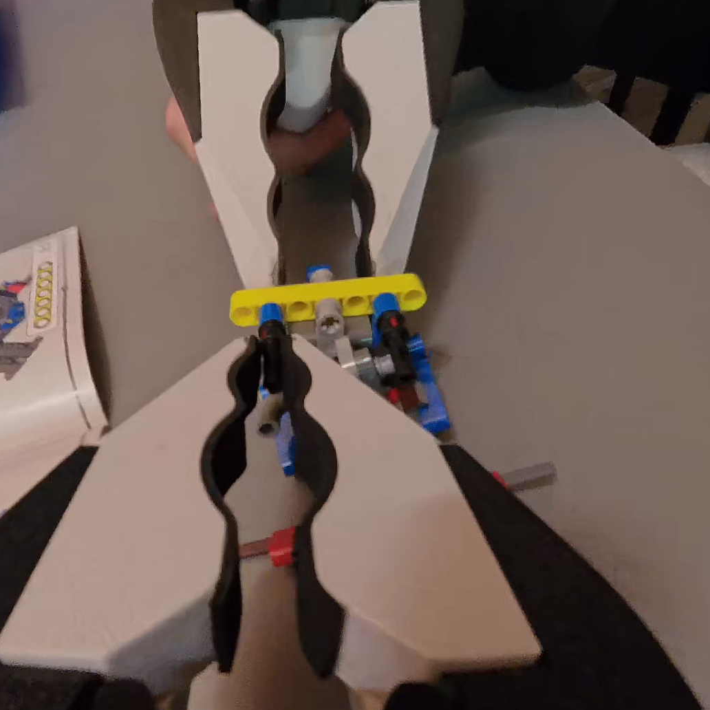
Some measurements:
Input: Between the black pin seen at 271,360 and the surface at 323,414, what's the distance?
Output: 2.8 cm
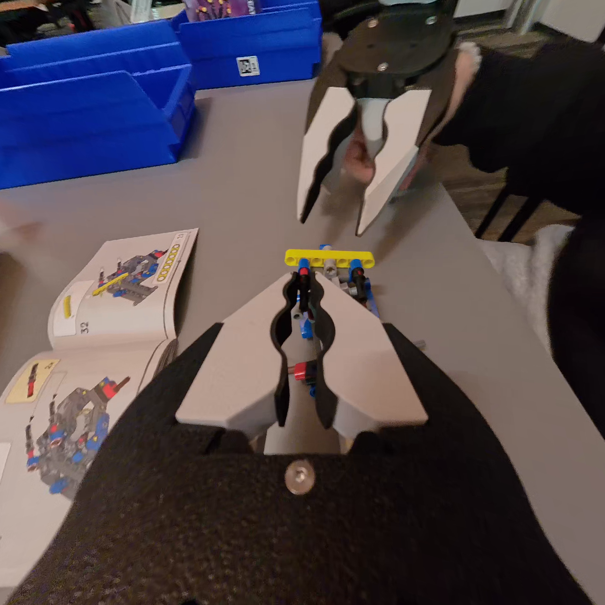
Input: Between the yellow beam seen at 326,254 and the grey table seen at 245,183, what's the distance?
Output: 21.3 cm
